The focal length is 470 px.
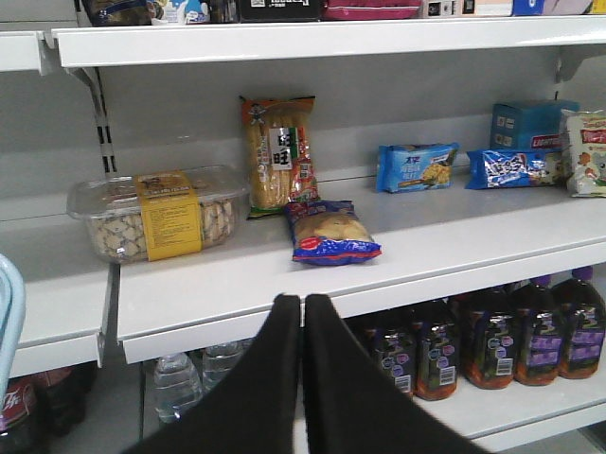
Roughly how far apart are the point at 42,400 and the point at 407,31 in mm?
715

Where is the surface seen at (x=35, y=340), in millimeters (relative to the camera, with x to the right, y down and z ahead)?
(-272, 131, 487)

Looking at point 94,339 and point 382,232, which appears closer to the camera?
point 94,339

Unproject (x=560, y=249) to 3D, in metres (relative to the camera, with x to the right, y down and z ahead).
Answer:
(0.366, 0.050, 0.662)

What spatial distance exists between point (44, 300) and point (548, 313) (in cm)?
78.0

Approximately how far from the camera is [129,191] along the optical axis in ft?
2.134

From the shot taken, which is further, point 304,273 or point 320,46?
point 304,273

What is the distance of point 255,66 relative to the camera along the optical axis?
772mm

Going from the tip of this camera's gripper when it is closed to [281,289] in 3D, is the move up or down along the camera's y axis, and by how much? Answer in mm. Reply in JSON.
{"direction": "down", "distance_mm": 62}

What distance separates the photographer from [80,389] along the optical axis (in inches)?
29.94

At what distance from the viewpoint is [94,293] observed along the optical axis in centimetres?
56.2

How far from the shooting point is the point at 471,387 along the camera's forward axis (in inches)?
33.38

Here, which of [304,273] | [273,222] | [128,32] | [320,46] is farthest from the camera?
[273,222]

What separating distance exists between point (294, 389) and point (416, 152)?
0.807 meters

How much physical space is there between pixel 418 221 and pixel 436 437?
2.337ft

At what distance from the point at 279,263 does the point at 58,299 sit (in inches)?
10.60

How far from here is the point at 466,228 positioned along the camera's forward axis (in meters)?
0.724

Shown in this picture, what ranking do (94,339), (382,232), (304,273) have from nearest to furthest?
(94,339), (304,273), (382,232)

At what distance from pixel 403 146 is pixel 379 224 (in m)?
0.235

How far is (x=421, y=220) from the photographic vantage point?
2.480ft

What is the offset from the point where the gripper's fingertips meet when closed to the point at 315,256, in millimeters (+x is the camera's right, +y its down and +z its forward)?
(20, 26, 484)

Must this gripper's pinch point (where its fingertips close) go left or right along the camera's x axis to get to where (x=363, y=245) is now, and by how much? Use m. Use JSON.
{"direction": "right", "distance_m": 0.082}

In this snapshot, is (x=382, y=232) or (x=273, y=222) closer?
(x=382, y=232)

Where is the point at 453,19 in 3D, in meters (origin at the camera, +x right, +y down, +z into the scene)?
(0.158, -0.202, 0.486)

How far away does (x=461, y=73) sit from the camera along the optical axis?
0.927 meters

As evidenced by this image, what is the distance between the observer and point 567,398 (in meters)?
0.815

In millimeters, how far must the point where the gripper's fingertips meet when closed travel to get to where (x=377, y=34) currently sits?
404
